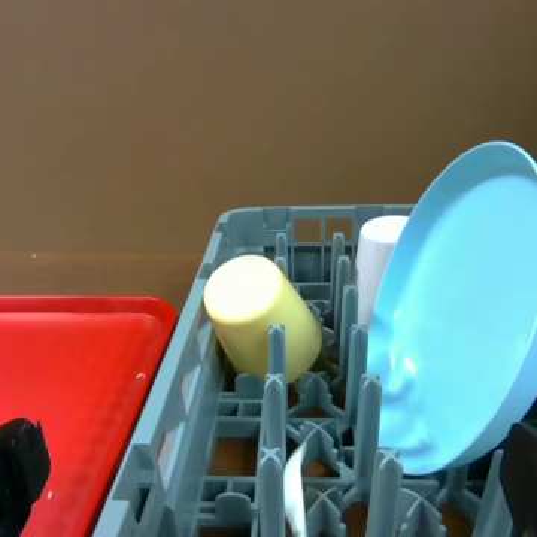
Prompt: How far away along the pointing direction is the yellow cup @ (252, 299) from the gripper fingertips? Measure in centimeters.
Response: 20.5 cm

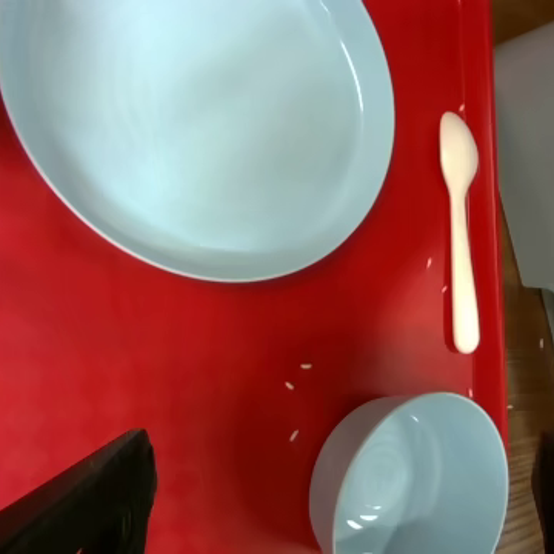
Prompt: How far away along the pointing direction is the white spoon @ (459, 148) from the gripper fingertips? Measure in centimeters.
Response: 25.9 cm

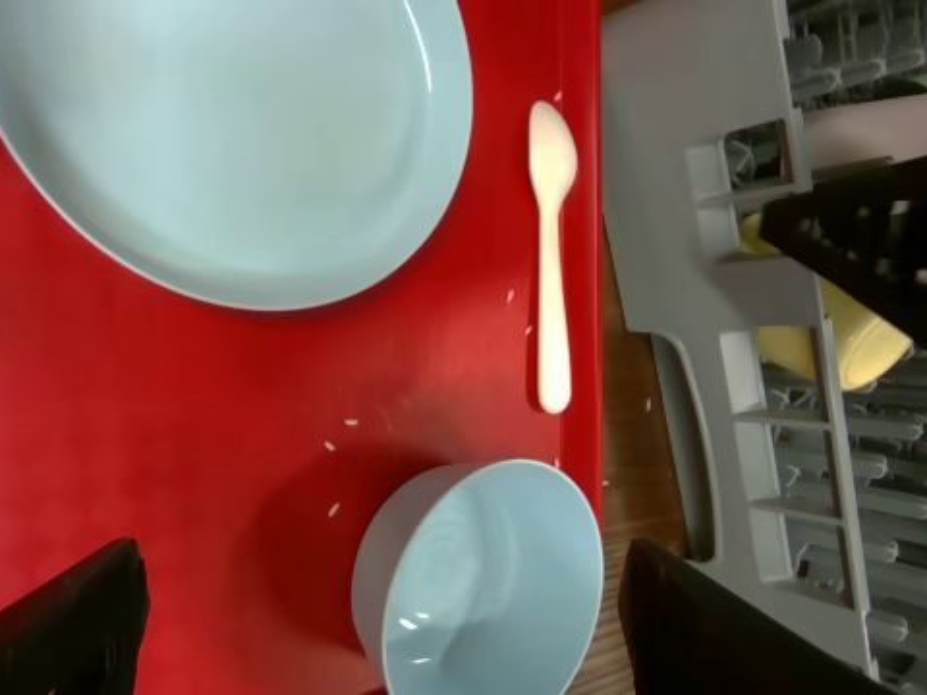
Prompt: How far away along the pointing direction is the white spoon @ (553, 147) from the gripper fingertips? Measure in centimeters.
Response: 25.7 cm

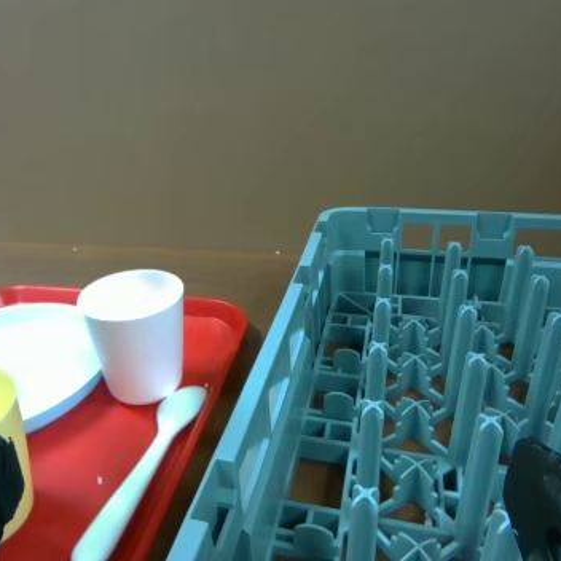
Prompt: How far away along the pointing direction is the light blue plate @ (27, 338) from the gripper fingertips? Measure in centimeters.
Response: 33.1 cm

